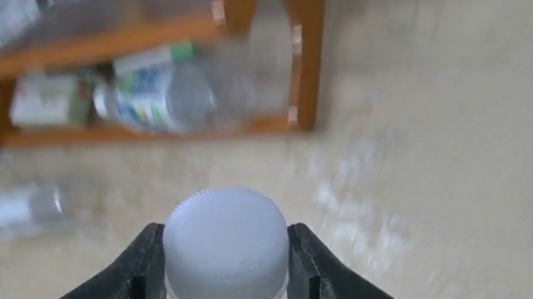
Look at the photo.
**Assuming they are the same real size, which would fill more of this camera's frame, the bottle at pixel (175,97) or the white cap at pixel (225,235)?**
The white cap

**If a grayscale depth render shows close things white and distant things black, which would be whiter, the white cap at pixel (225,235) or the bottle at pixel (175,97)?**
The white cap

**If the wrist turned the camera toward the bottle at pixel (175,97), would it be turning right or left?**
Left

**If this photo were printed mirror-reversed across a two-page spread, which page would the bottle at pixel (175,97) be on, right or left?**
Right

